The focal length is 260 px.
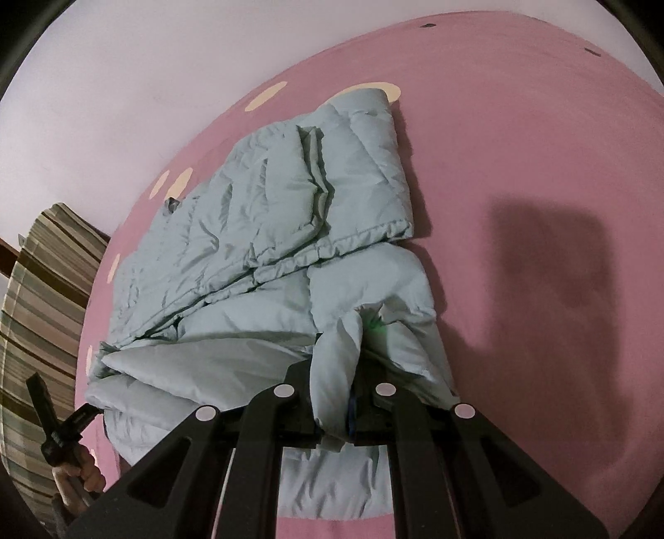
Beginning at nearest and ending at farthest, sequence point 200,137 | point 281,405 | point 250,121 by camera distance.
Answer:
point 281,405 < point 250,121 < point 200,137

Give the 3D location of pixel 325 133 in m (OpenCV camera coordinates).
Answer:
(-0.007, -0.120, 0.183)

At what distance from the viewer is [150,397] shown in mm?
150

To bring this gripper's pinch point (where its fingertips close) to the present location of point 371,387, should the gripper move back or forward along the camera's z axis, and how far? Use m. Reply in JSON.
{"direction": "back", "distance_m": 0.052}

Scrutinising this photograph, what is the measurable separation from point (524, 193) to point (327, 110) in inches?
7.01

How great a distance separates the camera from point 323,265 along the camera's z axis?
14.8 centimetres

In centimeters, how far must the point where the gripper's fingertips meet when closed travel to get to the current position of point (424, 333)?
4.7

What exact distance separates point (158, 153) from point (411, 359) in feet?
3.14

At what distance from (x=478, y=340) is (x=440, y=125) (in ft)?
0.57

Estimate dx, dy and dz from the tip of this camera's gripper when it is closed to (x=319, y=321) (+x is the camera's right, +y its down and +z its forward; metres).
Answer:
(-0.009, -0.015, 0.008)

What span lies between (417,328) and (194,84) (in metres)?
0.80

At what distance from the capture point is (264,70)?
1.602ft

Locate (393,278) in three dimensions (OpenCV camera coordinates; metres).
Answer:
(0.029, -0.001, 0.125)

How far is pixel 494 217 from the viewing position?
0.12m

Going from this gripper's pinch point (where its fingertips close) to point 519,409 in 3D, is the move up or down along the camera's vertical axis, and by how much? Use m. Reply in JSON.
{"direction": "down", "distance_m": 0.023}

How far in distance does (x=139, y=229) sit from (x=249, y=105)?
0.41 metres

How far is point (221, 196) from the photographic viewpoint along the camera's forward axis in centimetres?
22.7

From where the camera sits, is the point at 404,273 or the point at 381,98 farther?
the point at 381,98

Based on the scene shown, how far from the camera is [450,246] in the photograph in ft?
0.44

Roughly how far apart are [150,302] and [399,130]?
0.29 m

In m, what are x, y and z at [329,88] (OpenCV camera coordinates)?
(-0.007, -0.289, 0.303)

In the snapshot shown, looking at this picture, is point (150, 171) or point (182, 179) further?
point (150, 171)

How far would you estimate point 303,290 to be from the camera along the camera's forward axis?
150 millimetres

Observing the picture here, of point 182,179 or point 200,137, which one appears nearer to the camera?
point 182,179

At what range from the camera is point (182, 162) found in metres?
0.54

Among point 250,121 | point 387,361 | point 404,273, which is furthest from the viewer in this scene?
point 250,121

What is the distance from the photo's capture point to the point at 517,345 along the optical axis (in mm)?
96
